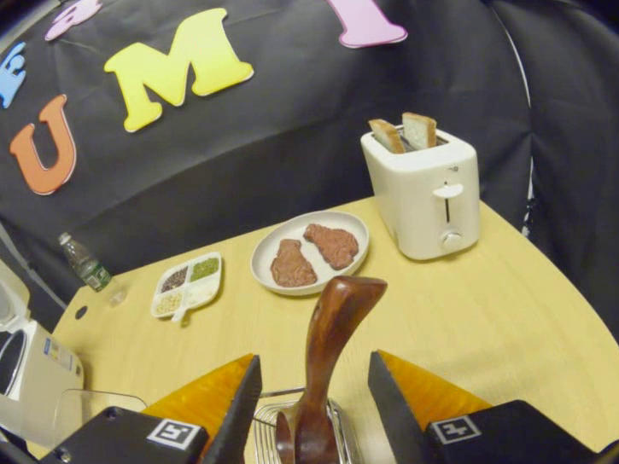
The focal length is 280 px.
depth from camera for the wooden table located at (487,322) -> 243 mm
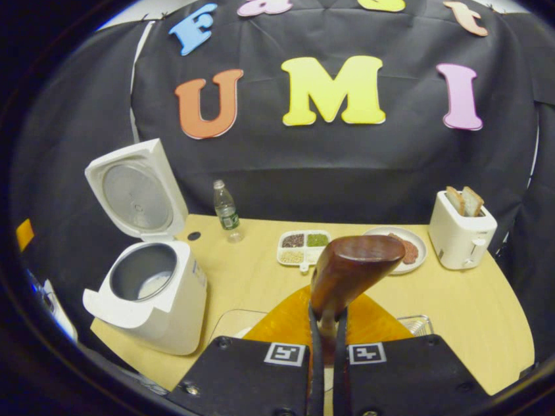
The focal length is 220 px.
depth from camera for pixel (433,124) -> 539 mm
